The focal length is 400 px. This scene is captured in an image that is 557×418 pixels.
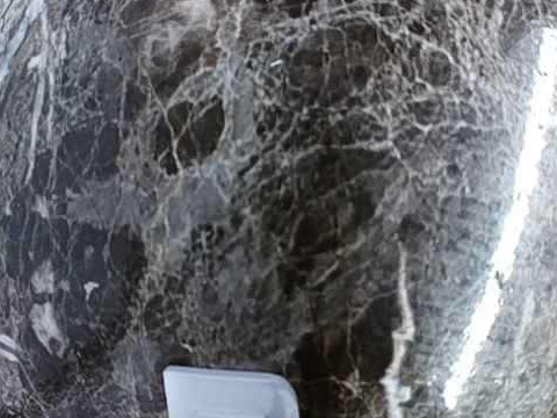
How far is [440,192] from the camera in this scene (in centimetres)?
8.2

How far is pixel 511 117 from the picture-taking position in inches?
3.08

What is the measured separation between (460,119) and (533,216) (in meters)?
0.029

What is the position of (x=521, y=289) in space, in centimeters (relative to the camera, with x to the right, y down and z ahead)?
(5.9, 1.9, 8.2)

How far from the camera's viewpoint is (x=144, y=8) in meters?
0.085

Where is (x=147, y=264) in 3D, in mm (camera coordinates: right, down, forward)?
(-31, 13, 92)

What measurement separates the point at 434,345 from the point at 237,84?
7.6 centimetres

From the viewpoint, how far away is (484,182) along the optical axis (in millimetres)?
81

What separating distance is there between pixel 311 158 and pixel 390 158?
17mm

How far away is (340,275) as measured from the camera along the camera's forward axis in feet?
0.286

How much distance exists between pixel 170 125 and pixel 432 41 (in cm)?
6.2

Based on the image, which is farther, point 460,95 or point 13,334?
point 13,334

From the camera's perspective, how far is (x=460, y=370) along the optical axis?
87 millimetres

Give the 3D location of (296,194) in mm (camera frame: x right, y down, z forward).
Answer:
(4, -3, 86)

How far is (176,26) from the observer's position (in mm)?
84

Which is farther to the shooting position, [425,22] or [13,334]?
[13,334]

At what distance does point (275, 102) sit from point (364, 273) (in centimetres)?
4.2

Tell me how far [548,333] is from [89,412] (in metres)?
0.132

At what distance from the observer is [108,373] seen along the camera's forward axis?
98 mm

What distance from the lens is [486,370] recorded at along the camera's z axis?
0.086 metres
